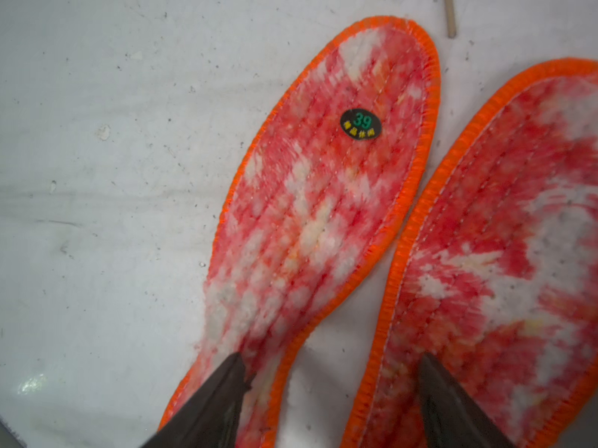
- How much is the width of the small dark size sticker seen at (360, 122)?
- 0.7 in
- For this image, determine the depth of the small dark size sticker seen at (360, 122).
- 4.2 in
